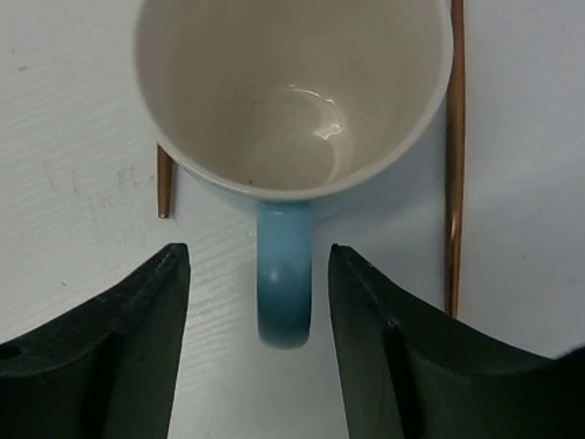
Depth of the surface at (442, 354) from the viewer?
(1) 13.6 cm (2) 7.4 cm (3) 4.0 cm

(2) 7.4 cm

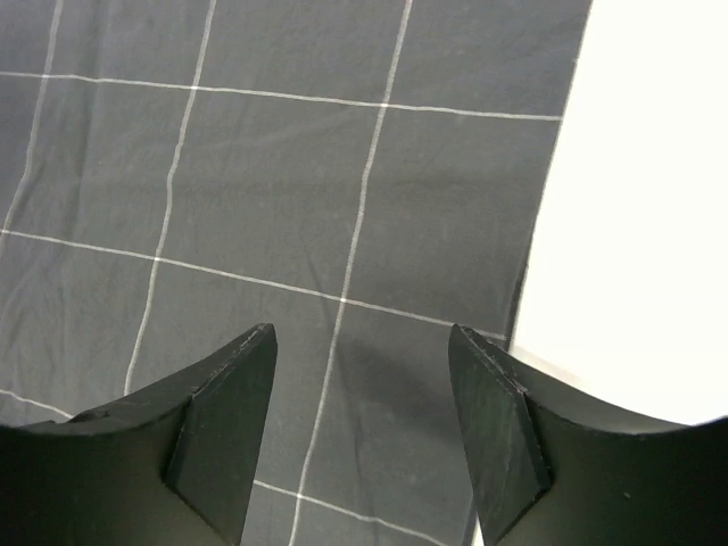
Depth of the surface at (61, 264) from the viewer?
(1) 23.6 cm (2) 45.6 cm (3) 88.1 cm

(1) 23.6 cm

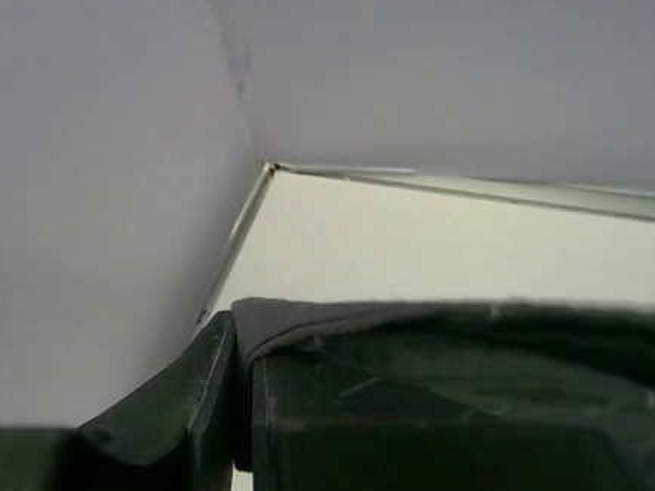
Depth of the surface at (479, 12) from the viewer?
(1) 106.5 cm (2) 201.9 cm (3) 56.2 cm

(3) 56.2 cm

